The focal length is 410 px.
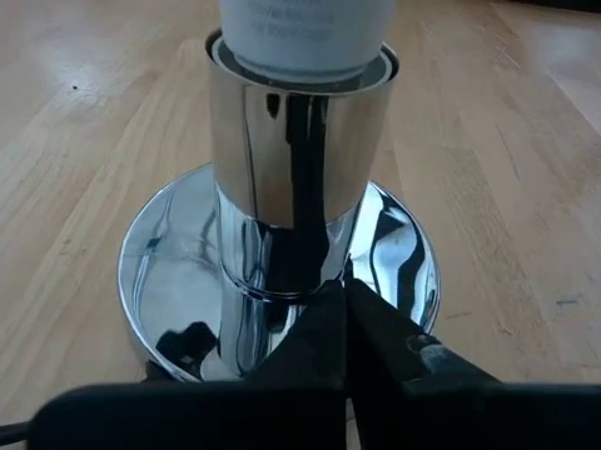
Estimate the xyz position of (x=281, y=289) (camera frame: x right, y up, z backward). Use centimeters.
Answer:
(-0.5, -1.6, -10.1)

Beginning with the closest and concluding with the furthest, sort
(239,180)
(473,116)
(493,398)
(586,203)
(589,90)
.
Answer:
(493,398) → (239,180) → (586,203) → (473,116) → (589,90)

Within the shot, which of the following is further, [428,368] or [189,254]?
[189,254]

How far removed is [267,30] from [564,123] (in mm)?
239

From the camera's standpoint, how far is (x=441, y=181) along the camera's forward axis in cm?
18.5

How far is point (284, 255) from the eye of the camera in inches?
3.70

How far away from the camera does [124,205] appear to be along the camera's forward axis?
15.7cm

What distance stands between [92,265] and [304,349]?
9.9 centimetres

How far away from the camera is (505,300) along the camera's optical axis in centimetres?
14.1

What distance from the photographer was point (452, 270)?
0.487 feet

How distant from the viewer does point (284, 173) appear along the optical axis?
0.260 feet

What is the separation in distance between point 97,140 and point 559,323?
0.200 metres

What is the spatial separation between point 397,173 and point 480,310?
74mm

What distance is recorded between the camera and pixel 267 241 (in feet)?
0.302

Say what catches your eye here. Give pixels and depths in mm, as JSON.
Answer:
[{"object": "shiny silver socket", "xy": [294, 149], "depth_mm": 76}]

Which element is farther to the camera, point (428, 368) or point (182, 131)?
point (182, 131)

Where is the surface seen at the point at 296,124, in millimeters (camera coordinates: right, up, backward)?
(-1, 18, -72)

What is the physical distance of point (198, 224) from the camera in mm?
131
